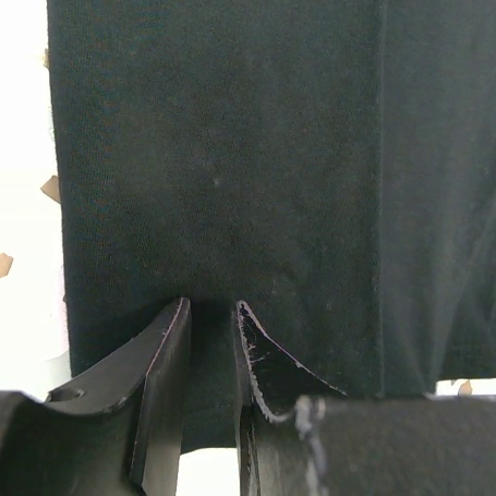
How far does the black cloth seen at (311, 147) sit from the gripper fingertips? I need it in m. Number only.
0.069
